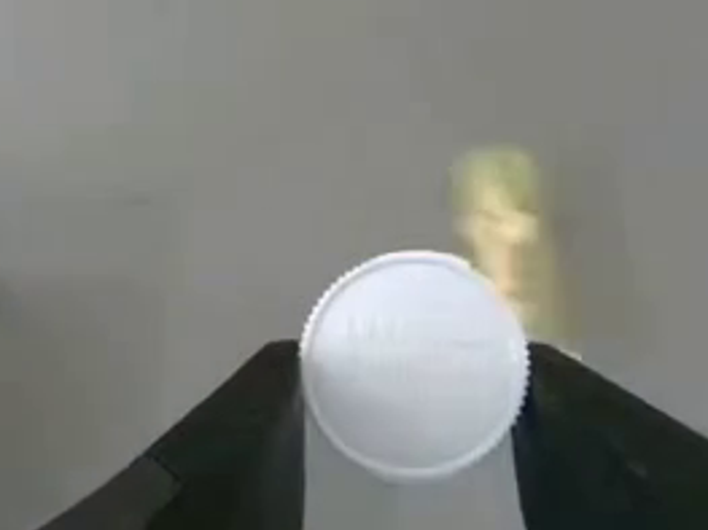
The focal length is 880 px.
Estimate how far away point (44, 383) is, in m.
0.226
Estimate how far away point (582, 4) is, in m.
0.265
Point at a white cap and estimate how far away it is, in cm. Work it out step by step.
Position in the image: (415, 340)
Edge pixels: (324, 433), (502, 299)
Size in the image = √((502 - 324)² + (433 - 299)²) = 223 px
Physical size ≈ 2.5 cm
Depth = focal length × physical size / size in the image = 880 × 2.5 / 223 = 9.9 cm
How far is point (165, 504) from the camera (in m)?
0.066
